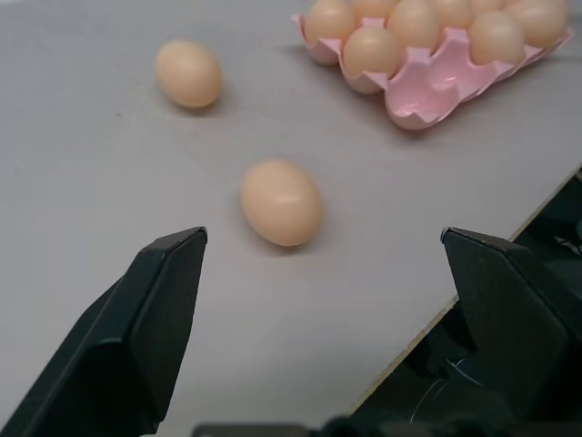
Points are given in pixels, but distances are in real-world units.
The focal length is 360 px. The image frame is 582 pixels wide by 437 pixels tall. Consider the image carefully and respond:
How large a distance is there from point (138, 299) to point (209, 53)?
19.8 cm

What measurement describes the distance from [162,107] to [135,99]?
0.02 meters

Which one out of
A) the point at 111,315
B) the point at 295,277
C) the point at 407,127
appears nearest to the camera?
the point at 111,315

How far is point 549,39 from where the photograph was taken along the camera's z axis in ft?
0.89

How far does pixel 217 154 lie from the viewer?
0.21 m

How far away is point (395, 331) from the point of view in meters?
0.17

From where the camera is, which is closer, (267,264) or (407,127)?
(267,264)

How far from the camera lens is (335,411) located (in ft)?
0.47

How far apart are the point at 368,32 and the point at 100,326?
236 millimetres

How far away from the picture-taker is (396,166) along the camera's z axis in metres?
0.23

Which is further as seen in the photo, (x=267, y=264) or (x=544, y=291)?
(x=267, y=264)

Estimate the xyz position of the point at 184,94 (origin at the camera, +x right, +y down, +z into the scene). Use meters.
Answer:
(-0.064, -0.076, 0.216)

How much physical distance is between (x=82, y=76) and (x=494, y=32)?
289mm

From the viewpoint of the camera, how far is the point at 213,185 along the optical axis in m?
0.20

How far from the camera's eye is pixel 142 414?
0.221 feet

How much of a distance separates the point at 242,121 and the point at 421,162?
11.8 cm

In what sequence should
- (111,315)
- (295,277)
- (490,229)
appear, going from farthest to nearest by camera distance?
1. (490,229)
2. (295,277)
3. (111,315)

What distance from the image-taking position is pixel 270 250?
18.1cm

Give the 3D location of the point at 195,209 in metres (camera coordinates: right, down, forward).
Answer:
(-0.050, -0.005, 0.189)

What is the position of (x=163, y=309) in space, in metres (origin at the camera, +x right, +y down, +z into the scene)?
(-0.025, 0.018, 0.070)

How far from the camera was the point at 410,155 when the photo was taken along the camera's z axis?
232 millimetres

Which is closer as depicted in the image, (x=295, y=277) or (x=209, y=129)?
(x=295, y=277)

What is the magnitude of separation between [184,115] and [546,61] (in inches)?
12.95
